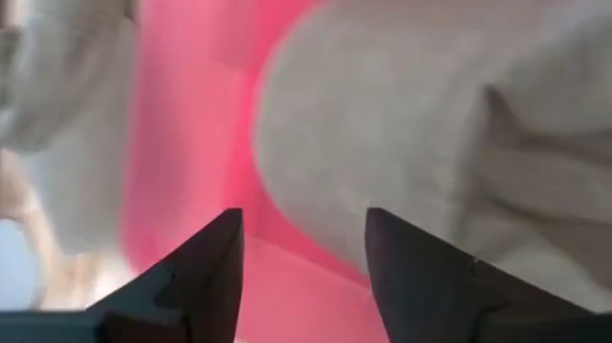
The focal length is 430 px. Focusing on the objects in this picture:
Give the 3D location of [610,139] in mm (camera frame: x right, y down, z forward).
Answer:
(102, -11, 152)

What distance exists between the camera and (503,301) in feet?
0.211

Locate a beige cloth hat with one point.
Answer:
[462, 139]

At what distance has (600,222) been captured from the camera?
0.523ft

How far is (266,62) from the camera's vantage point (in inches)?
8.94

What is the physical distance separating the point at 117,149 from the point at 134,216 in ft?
0.237

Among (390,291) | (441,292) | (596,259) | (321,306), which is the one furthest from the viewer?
(321,306)

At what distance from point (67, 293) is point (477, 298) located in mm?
386

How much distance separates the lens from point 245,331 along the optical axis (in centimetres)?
20.7

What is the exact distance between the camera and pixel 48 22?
0.239 m

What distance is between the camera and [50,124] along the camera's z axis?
258 mm

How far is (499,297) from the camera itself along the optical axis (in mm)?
65

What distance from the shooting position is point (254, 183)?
0.809 ft

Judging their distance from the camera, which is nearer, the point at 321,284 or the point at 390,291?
the point at 390,291

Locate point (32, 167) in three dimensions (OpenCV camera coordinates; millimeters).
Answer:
(-186, -2, 273)

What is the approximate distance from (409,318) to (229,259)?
3.6 centimetres

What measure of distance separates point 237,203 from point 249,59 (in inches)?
3.31

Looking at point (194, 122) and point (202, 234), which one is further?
point (194, 122)
